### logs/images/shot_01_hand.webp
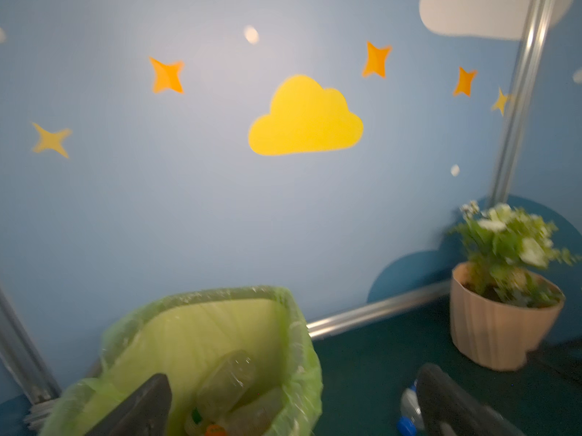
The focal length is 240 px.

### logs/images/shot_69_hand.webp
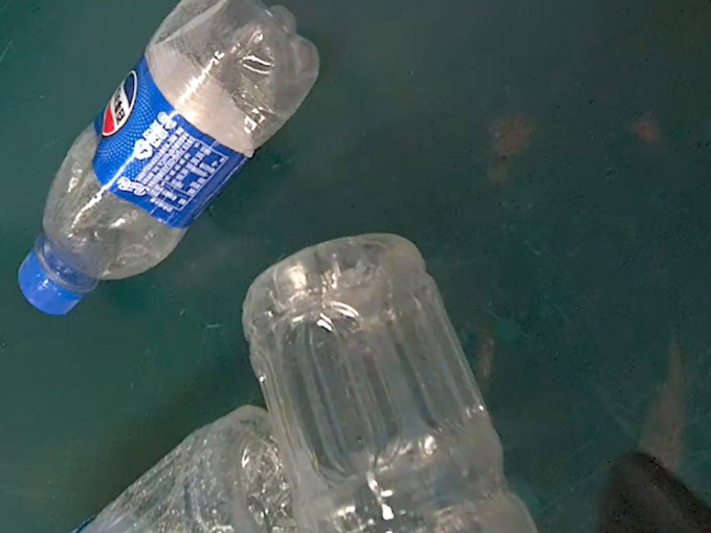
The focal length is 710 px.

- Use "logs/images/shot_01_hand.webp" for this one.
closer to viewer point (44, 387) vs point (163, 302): Point (163, 302).
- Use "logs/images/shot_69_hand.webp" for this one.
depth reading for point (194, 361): 30.2 centimetres.
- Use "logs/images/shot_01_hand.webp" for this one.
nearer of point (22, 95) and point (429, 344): Point (22, 95).
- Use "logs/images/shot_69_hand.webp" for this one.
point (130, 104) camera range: 25.4 centimetres.
